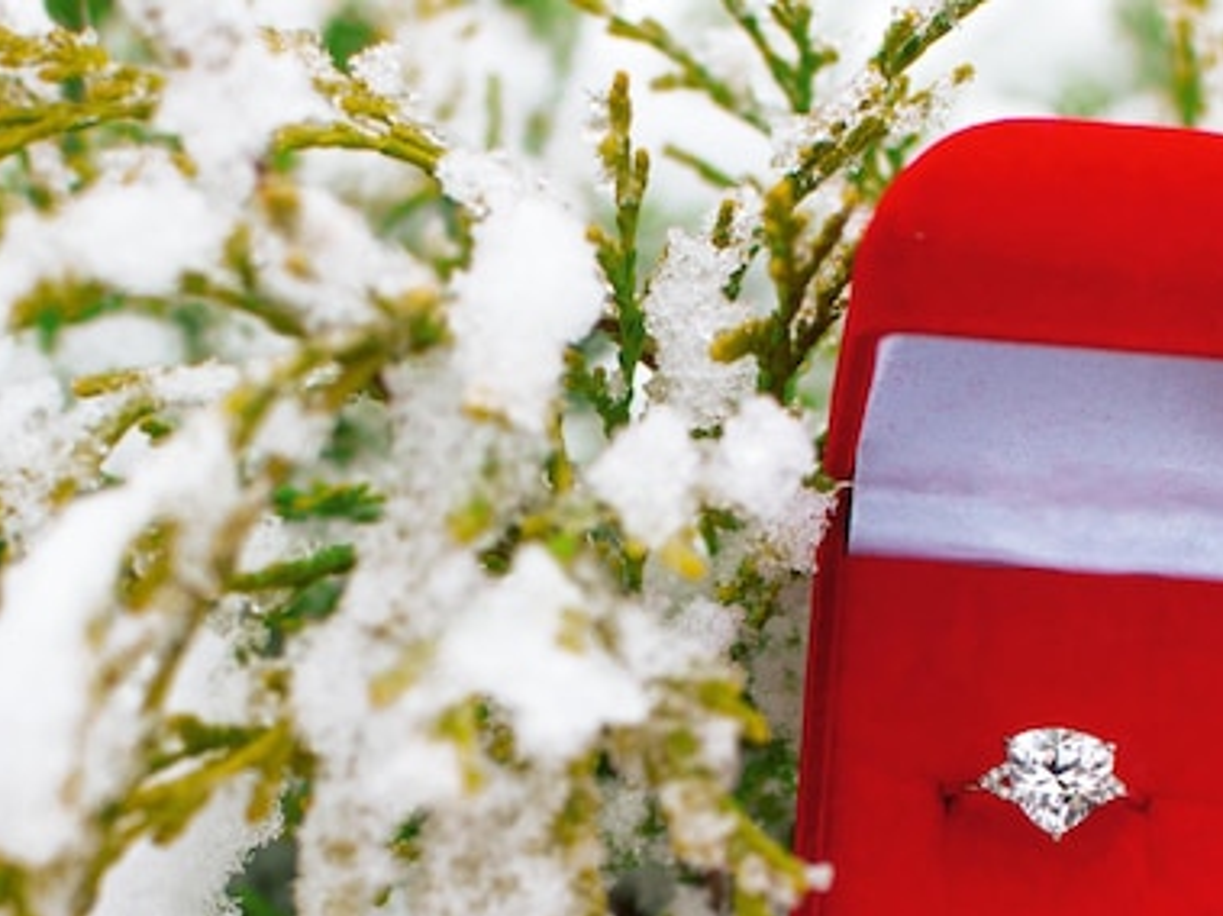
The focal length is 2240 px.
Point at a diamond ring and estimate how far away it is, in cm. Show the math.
Position in the image: (1056, 775)
Edges: (966, 785), (1118, 778)
Size in the image = √((1118 − 966)² + (785 − 778)²) = 152 px
Actual size ≈ 1.6 cm
Depth = focal length × actual size / size in the image = 2240 × 1.6 / 152 = 23.6 cm
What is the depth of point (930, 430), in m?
0.24
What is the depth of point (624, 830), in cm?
25.8
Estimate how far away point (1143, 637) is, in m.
0.24
